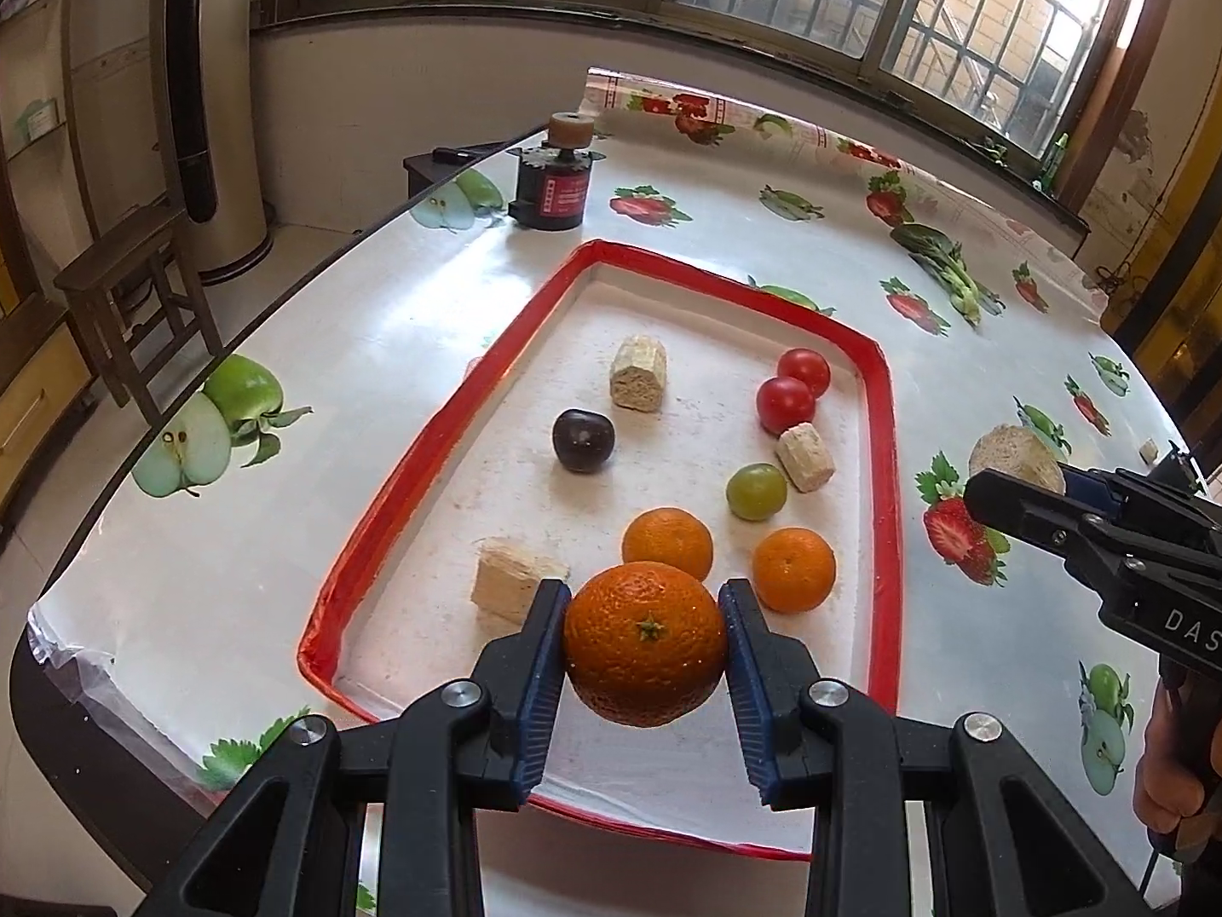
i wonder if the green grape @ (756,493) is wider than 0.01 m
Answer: Yes
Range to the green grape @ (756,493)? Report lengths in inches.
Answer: 8.9 in from the camera.
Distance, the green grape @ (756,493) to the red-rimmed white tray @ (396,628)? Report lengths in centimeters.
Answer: ~15.8 cm
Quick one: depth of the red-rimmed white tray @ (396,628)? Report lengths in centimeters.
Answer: The red-rimmed white tray @ (396,628) sits about 17.3 cm away.
